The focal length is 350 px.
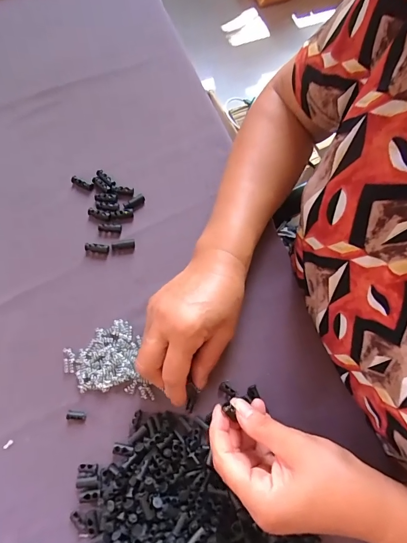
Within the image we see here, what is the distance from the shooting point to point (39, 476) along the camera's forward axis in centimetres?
30.4

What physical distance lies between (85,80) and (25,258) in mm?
254

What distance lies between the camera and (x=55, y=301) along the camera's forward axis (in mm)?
354

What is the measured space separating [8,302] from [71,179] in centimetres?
15.2

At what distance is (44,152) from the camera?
1.361ft

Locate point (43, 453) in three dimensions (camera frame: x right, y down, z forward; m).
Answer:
(-0.144, 0.163, 0.309)

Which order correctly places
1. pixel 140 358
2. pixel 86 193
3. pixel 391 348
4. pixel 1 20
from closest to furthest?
pixel 391 348 → pixel 140 358 → pixel 86 193 → pixel 1 20

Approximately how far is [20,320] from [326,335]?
0.983 feet

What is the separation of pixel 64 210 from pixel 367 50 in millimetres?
322

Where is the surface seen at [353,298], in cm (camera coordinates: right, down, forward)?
(12.1, 2.2, 27.9)

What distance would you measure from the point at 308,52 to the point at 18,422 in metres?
0.43

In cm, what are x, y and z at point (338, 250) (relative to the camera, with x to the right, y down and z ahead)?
(10.6, -1.7, 27.2)

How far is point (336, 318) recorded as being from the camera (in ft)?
1.00

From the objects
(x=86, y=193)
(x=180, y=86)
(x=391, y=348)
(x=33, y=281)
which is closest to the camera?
(x=391, y=348)

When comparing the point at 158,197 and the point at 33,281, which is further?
the point at 158,197

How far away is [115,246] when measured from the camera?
0.37m

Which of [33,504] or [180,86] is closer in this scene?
[33,504]

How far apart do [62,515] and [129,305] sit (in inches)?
7.40

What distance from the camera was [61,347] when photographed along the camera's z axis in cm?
33.6

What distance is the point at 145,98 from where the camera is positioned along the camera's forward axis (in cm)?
43.3

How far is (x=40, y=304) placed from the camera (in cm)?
35.2

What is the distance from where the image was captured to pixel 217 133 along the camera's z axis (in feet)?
1.43
